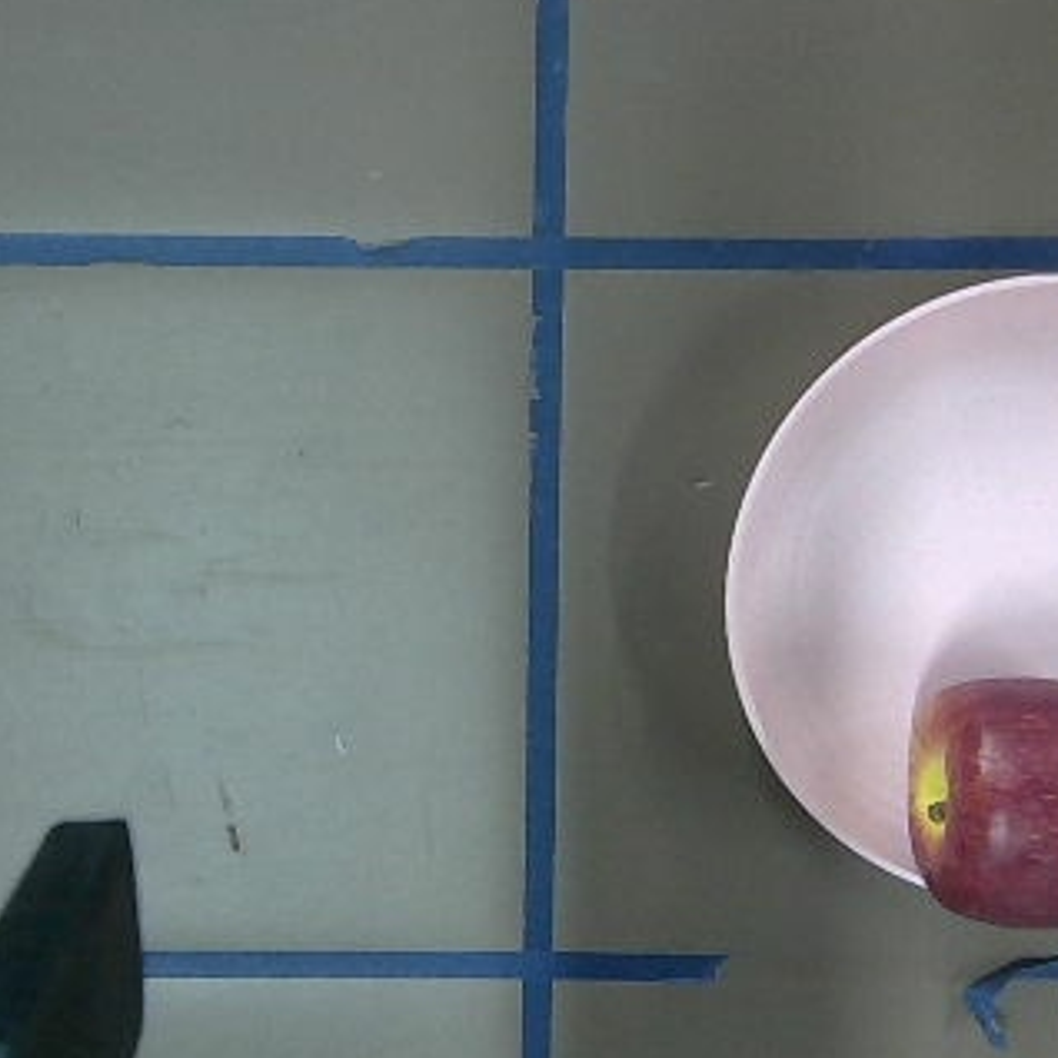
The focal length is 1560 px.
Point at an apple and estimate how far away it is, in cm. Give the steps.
Location: (1019, 756)
Opposite edges: (1046, 680), (1046, 923)
Span in the image = 923 - 680 = 243 px
Actual span ≈ 6.9 cm
Depth = focal length × actual span / span in the image = 1560 × 6.9 / 243 = 44.3 cm
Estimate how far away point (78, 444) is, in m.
0.498
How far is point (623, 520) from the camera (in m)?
0.502
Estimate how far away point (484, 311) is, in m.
0.493
